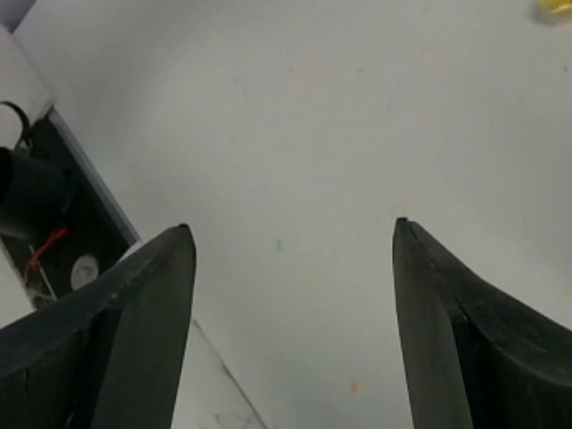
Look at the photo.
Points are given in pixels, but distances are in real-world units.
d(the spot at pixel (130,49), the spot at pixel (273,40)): 16.3 centimeters
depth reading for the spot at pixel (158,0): 55.7 centimeters
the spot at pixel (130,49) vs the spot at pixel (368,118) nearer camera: the spot at pixel (368,118)
